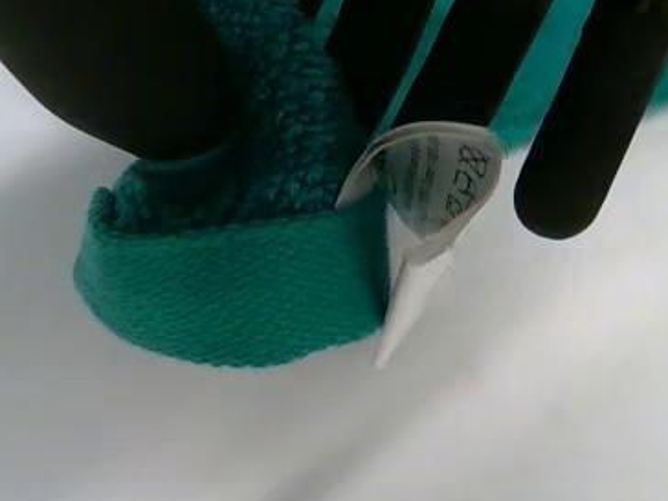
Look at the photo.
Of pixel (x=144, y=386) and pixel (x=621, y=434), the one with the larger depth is pixel (x=621, y=434).
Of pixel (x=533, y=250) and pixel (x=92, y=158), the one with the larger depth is pixel (x=533, y=250).
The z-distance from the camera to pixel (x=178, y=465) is 206 mm.
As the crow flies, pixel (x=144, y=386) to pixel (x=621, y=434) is 161 mm.
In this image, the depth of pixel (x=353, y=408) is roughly 225 mm.
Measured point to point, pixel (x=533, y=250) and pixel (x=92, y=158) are 152 mm apart.
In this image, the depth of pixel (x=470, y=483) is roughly 231 mm.
